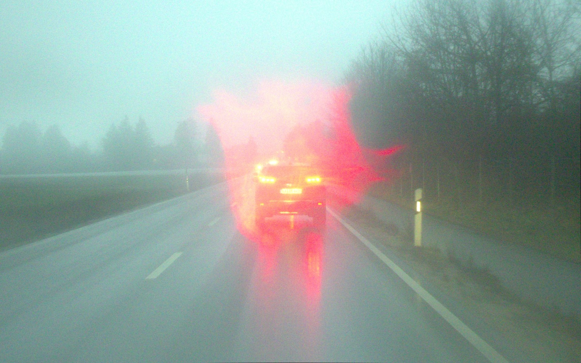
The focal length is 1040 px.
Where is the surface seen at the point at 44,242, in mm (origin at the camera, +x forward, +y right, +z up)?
(23421, -5510, -1459)

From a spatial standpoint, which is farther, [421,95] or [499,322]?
[421,95]

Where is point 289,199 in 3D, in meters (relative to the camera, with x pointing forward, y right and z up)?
(24.44, 0.02, -0.50)

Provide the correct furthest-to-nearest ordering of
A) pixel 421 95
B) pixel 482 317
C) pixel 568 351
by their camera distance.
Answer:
pixel 421 95 > pixel 482 317 > pixel 568 351

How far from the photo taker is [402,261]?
52.4 feet

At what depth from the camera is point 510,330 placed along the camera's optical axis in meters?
9.95

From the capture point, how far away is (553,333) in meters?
10.2

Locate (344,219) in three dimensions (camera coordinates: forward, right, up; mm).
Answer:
(24472, 1323, -985)

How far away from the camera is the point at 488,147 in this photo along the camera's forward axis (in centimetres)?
4247

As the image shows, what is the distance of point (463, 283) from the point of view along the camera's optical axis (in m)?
14.1

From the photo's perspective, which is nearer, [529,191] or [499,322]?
[499,322]

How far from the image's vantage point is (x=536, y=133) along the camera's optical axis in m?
38.0

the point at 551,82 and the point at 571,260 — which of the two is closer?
the point at 571,260

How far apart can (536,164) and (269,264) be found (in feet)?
54.7

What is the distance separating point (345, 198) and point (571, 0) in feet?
43.5

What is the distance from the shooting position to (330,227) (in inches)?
964

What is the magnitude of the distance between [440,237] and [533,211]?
13652mm

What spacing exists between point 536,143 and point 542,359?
30349 mm

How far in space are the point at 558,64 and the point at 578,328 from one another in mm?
30332

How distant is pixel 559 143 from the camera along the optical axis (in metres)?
35.0

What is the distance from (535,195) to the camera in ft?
121

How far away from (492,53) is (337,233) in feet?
69.9

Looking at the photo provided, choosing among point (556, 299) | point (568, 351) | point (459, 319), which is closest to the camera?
point (568, 351)
